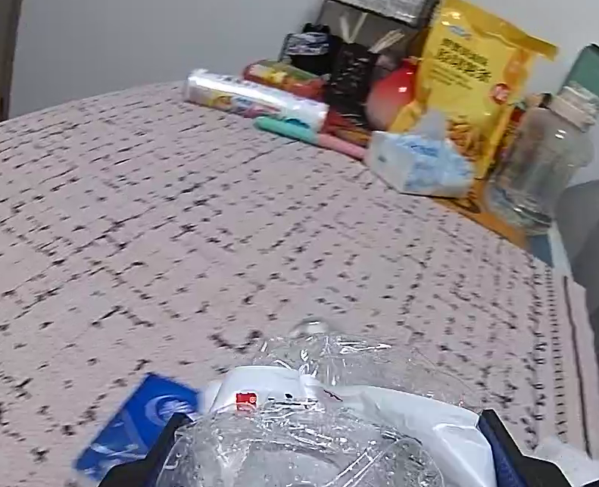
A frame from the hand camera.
Say whether the yellow snack bag at (476,79) is located less than 1 meter from the camera that shot this. Return a boolean.
Answer: True
Say whether the pink patterned cloth at (105,238) is located less than 0.81 meters from the camera that shot this. Return a boolean.
Answer: True
Say whether the tissue pack at (419,163) is located less than 0.7 meters from the camera that shot this. Return a boolean.
Answer: True
Say whether the blue carton at (139,428) is located less than 0.32 meters from the camera that shot this. Return a boolean.
Answer: True
Say whether the spot at (181,237) is located less than 0.2 meters from the camera that shot this. Return a boolean.
Answer: False
